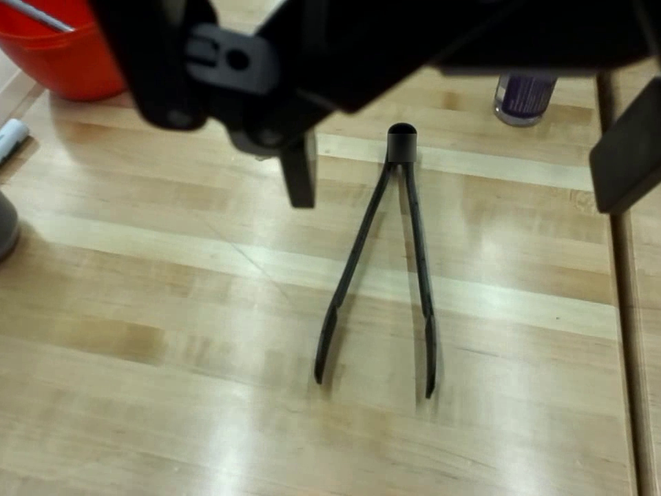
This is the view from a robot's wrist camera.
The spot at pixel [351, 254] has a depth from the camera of 31.2 cm.
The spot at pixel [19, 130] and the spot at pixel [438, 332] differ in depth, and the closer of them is the spot at pixel [438, 332].
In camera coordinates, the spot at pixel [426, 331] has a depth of 28.4 cm.
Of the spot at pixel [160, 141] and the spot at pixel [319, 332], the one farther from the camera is the spot at pixel [160, 141].
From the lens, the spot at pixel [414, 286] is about 31.2 cm away.
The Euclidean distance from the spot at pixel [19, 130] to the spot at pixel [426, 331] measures 33.7 cm.
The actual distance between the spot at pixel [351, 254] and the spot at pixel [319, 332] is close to 5.1 cm.
